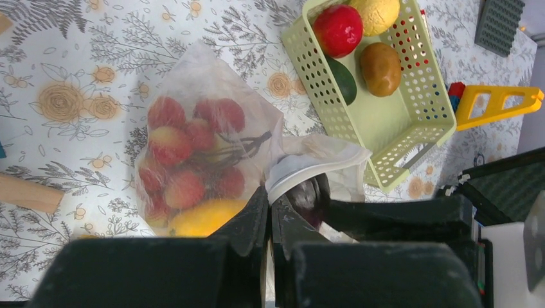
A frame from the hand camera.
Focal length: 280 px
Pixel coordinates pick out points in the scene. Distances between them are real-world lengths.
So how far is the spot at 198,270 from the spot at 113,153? 35.8 centimetres.
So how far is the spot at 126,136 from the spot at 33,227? 14.0 centimetres.
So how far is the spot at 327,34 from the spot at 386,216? 29.2 centimetres.
